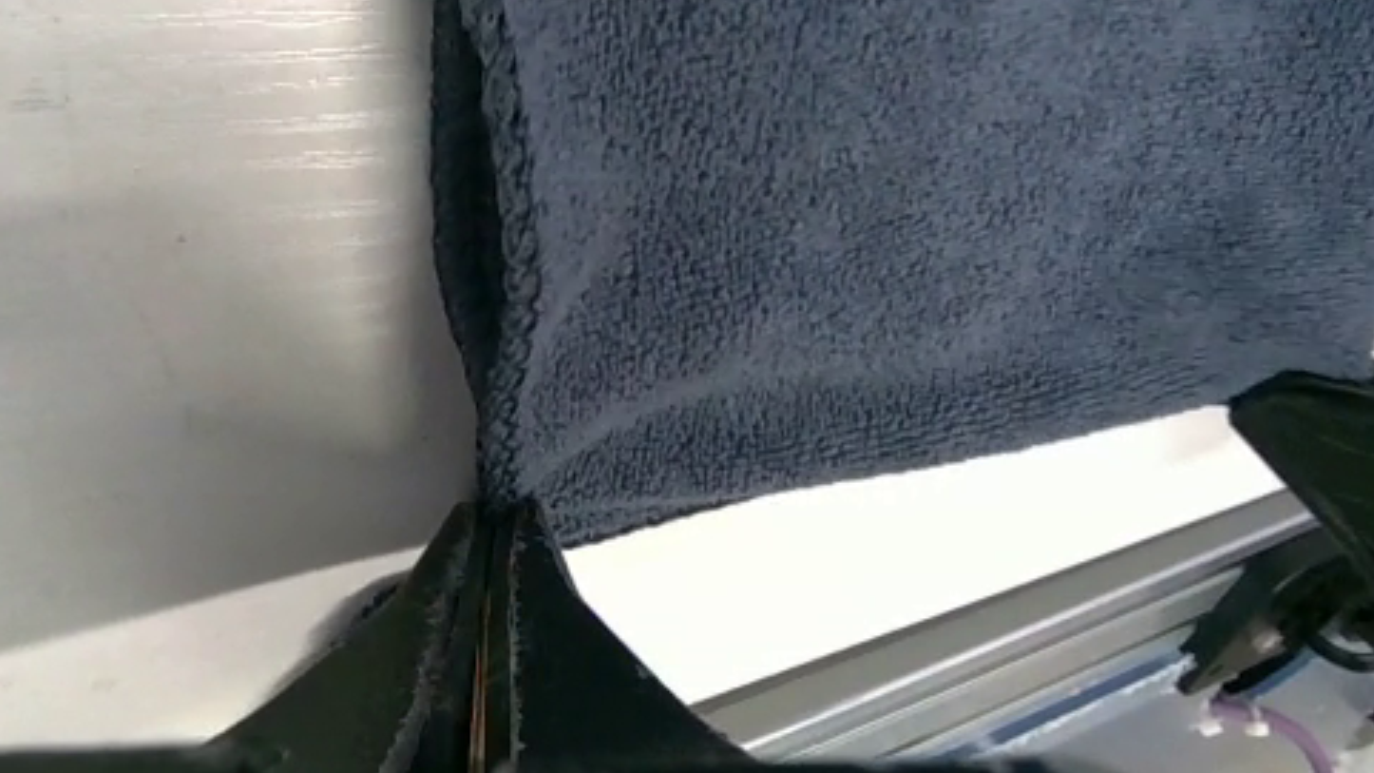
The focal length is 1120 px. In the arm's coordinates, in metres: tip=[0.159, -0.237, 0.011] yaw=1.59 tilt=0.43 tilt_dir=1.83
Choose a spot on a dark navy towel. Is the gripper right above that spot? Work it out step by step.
Dark navy towel: at (947, 21)
Spot straight below the gripper: (497, 507)
Offset right in the picture ~ 0.054 m
Offset up in the picture ~ 0.061 m
Picture right, in the arm's axes = (cos(yaw), sin(yaw)) = (cos(1.59), sin(1.59)) = (-0.019, 1.000)
Picture up, in the arm's axes = (-sin(yaw), cos(yaw)) = (-1.000, -0.019)
Move = offset right * picture right + offset up * picture up = 0.054 * (-0.019, 1.000) + 0.061 * (-1.000, -0.019) = (-0.062, 0.053) m
Goal = tip + move = (0.159, -0.237) + (-0.062, 0.053) = (0.097, -0.184) m
Distance to move = sqrt((-0.062)**2 + 0.053**2) = 0.082 m
Lined up (within 0.02 m)? 0.082 >= 0.02, so no
